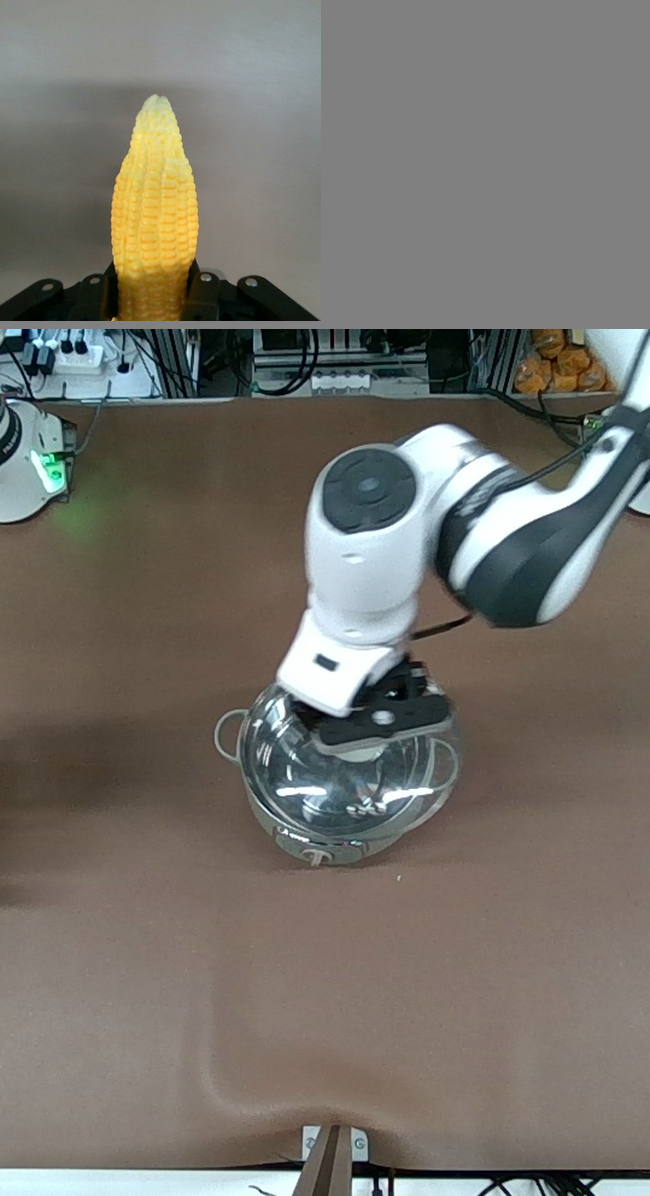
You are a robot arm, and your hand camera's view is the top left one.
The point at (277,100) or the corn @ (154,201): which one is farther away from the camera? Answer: the point at (277,100)
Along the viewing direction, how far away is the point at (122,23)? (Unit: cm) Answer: about 27.2 centimeters
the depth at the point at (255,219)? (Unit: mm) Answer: about 321 millimeters
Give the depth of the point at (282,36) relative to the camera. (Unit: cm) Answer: about 25.5 centimeters
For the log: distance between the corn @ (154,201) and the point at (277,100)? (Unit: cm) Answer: about 22.0 centimeters
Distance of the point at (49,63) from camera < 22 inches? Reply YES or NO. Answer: YES
